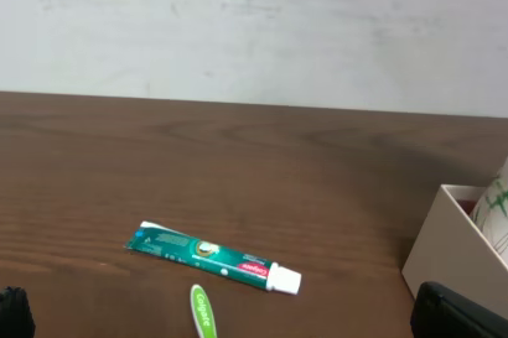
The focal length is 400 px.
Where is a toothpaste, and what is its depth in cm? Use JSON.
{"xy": [157, 242], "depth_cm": 33.4}
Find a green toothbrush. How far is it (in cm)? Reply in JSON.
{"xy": [200, 300], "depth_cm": 28.0}
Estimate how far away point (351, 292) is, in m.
0.32
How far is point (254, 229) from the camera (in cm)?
37.5
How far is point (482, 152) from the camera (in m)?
0.54
